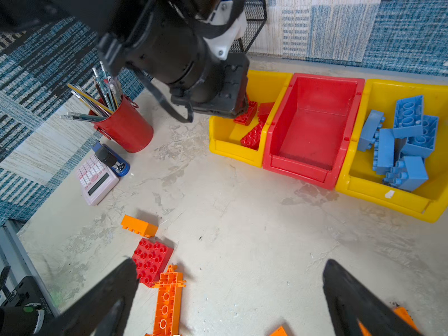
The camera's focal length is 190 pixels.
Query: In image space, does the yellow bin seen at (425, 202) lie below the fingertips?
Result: no
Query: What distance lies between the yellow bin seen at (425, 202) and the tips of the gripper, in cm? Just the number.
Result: 29.7
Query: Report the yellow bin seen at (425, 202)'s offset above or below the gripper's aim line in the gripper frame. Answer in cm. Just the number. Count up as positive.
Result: -6.2
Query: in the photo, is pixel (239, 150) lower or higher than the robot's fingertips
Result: higher
